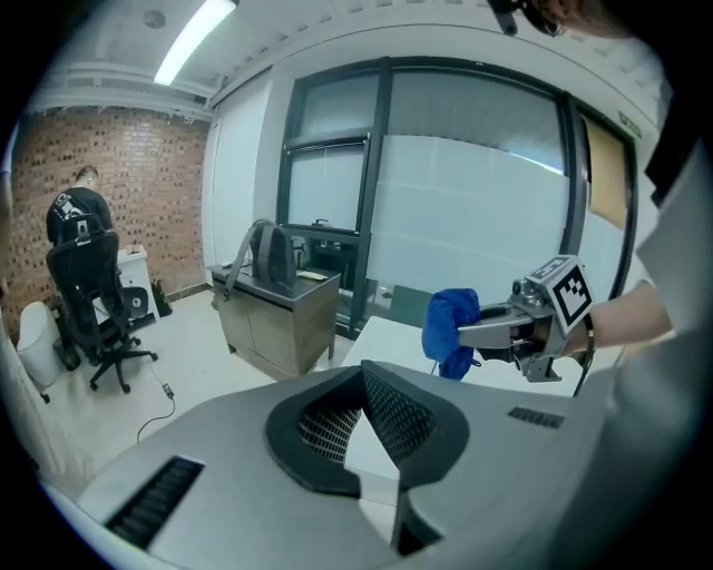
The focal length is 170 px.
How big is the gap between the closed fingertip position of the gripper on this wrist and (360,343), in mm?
694

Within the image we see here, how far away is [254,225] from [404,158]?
3.804ft

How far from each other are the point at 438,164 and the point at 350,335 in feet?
5.336

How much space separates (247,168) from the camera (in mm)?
1166

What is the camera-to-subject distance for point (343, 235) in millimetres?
1341

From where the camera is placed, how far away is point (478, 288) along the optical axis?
3.721ft

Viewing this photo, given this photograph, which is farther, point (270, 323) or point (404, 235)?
point (404, 235)

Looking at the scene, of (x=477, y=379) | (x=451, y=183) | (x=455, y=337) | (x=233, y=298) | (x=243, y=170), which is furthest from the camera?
(x=243, y=170)

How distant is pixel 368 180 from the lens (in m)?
1.149

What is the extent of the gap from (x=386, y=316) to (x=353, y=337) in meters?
0.369

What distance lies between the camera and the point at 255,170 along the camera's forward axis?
45.06 inches

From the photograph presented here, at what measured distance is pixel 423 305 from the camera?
134.8 centimetres

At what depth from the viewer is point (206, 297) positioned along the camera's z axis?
177.8cm

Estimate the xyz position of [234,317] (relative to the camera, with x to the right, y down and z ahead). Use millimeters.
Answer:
(-825, 221, 949)

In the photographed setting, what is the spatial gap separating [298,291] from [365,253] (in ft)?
2.318

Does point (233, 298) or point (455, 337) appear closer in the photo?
point (455, 337)

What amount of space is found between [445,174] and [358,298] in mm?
1215

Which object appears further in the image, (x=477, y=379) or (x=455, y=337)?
(x=477, y=379)

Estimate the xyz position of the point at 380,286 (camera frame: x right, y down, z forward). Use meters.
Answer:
(0.180, 0.020, 1.449)

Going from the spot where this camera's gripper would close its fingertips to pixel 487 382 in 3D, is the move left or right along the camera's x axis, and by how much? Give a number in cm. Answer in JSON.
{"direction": "right", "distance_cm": 69.7}

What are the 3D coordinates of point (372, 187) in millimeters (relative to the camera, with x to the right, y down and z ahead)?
(97, -730, 1159)

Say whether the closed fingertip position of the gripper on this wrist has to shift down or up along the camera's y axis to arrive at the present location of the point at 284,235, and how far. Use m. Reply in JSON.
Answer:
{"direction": "up", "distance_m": 0.326}

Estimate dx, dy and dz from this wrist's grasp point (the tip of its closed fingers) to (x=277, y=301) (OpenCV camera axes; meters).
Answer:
(-0.390, 0.025, 0.628)

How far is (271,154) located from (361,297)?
1.575m

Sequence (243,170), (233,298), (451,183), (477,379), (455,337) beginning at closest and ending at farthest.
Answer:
(455,337), (477,379), (233,298), (451,183), (243,170)

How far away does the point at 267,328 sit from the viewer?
84.1 cm

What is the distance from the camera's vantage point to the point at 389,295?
1.446 m
